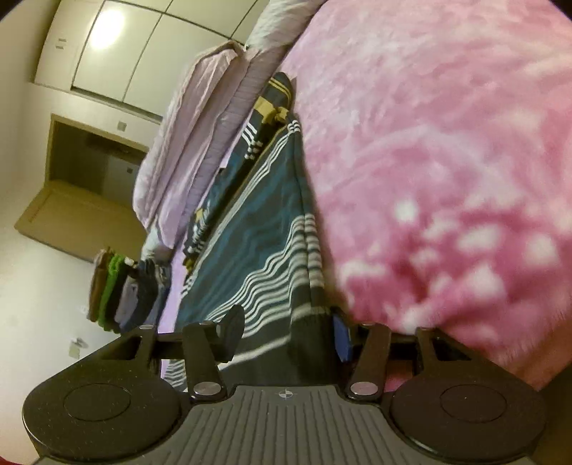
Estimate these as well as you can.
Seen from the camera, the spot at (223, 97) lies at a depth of six hundred fifty-six millimetres.
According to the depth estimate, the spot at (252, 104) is six hundred eighty-four millimetres from the camera.
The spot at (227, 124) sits seven hundred thirteen millimetres from the camera.
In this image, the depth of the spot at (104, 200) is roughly two thousand three hundred twenty-seven millimetres.
